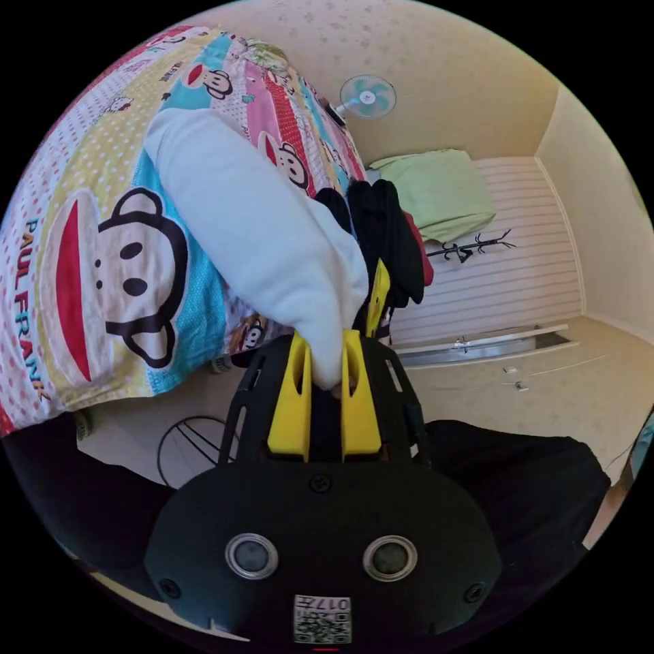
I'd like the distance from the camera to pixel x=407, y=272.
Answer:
I'd say 57.6 cm.
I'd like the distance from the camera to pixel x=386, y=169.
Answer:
I'd say 188.8 cm.
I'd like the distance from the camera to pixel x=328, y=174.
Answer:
I'd say 66.0 cm.
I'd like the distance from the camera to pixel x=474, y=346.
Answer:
I'd say 185.8 cm.
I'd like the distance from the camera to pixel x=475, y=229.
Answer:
I'd say 188.0 cm.
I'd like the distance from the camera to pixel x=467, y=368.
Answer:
I'd say 166.2 cm.
